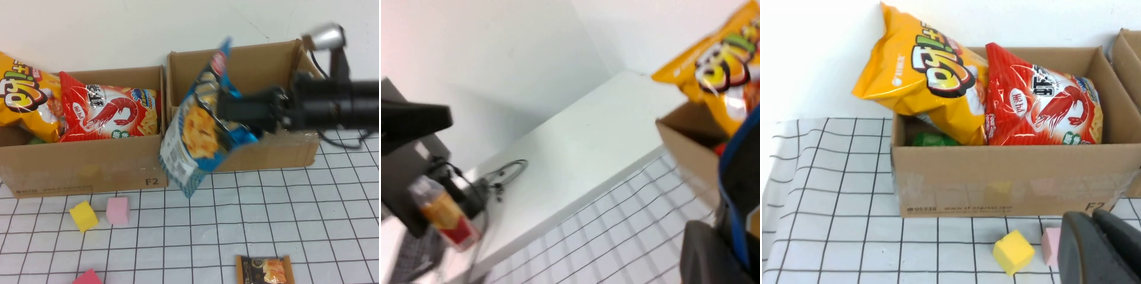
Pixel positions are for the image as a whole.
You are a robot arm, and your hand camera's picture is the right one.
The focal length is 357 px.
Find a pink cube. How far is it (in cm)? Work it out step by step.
Position in the image: (1050, 244)
Endpoints: (1049, 265), (1052, 227)
Size in the image = sqrt((1052 - 1049)^2 + (265 - 227)^2) = 38 px
Actual size ≈ 4.8 cm
Depth = focal length * actual size / size in the image = 357 * 4.8 / 38 = 45.1 cm
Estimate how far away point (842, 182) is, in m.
0.545
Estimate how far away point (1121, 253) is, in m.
0.089
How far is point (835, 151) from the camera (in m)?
0.587
